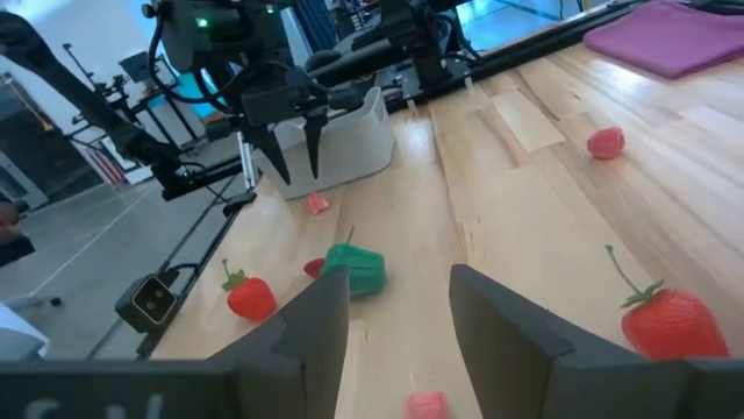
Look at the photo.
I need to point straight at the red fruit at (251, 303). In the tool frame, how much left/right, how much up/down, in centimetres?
Left by 12.2 cm; down by 14.8 cm
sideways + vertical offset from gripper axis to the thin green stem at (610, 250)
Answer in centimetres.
Right by 16.2 cm; down by 6.4 cm
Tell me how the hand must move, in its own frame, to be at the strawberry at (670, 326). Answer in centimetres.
Right by 13.3 cm; down by 5.8 cm; forward by 5.2 cm
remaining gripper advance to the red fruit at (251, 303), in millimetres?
About 204 mm
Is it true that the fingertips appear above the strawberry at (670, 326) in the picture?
Yes
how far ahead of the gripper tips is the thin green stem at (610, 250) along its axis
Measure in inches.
About 5.7 in
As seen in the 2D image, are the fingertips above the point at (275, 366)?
Yes
